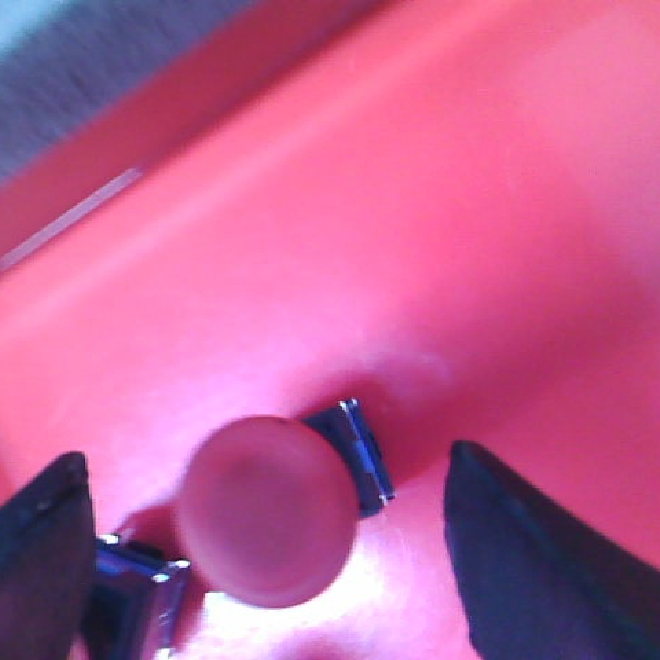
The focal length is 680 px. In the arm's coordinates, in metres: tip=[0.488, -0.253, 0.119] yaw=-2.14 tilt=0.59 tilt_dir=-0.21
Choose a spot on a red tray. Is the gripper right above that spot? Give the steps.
Red tray: at (447, 230)
Going straight down, the gripper lands at: (299, 493)
Error right in the picture ~ 0.033 m
Error up in the picture ~ 0.072 m
Picture right, in the arm's axes = (cos(yaw), sin(yaw)) = (cos(-2.14), sin(-2.14)) = (-0.539, -0.842)
Picture up, in the arm's axes = (-sin(yaw), cos(yaw)) = (0.842, -0.539)
Move = error right * picture right + error up * picture up = 0.033 * (-0.539, -0.842) + 0.072 * (0.842, -0.539) = (0.043, -0.067) m
Target = tip + move = (0.488, -0.253) + (0.043, -0.067) = (0.531, -0.320) m
Length of the move = sqrt(0.043**2 + (-0.067)**2) = 0.080 m
Lined up (within 0.02 m)? 0.080 >= 0.02, so no
